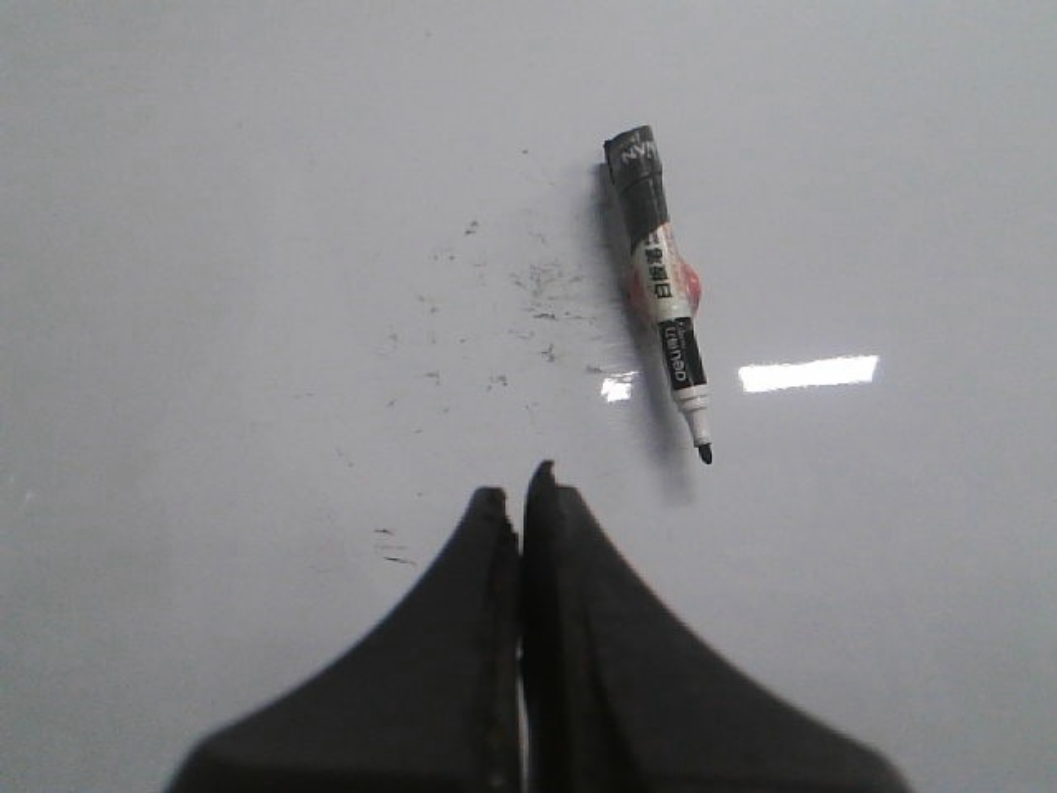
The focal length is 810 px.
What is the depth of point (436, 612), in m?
0.08
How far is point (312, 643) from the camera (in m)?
0.34
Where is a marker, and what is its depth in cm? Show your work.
Position in the image: (666, 288)
Edges: (617, 135), (709, 432)
Size in the image = sqrt((709 - 617)^2 + (432 - 135)^2) = 311 px
Real size ≈ 12.5 cm
Distance = focal length * real size / size in the image = 810 * 12.5 / 311 = 32.6 cm
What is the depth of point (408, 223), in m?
0.35
